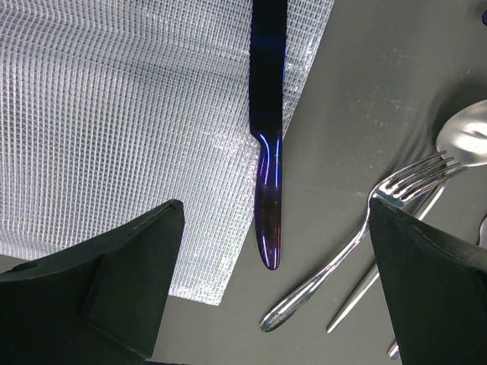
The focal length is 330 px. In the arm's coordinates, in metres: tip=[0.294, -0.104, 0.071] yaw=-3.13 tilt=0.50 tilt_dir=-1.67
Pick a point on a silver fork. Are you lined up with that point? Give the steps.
Silver fork: pixel (417, 178)
Where the gripper would land: (270, 164)
Gap right in the image ≈ 0.095 m
Gap up in the image ≈ -0.013 m
Image right, in the arm's axes = (cos(yaw), sin(yaw)) = (cos(-3.13), sin(-3.13)) = (-1.000, -0.012)
Image up, in the arm's axes = (-sin(yaw), cos(yaw)) = (0.012, -1.000)
Move = gap right * image right + gap up * image up = 0.095 * (-1.000, -0.012) + (-0.013) * (0.012, -1.000) = (-0.095, 0.012) m
Target = tip + move = (0.294, -0.104) + (-0.095, 0.012) = (0.199, -0.092) m
Length of the move = sqrt((-0.095)^2 + 0.012^2) = 0.096 m
Lined up (within 0.02 m)? 0.096 >= 0.02, so no
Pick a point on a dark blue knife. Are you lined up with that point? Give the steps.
Dark blue knife: pixel (269, 17)
Where the gripper would land: (270, 164)
Gap right in the image ≈ 0.001 m
Gap up in the image ≈ 0.081 m
Image right, in the arm's axes = (cos(yaw), sin(yaw)) = (cos(-3.13), sin(-3.13)) = (-1.000, -0.012)
Image up, in the arm's axes = (-sin(yaw), cos(yaw)) = (0.012, -1.000)
Move = gap right * image right + gap up * image up = 0.001 * (-1.000, -0.012) + 0.081 * (0.012, -1.000) = (0.000, -0.081) m
Target = tip + move = (0.294, -0.104) + (0.000, -0.081) = (0.294, -0.185) m
Length of the move = sqrt(0.000^2 + (-0.081)^2) = 0.081 m
Lined up (within 0.02 m)? 0.081 >= 0.02, so no
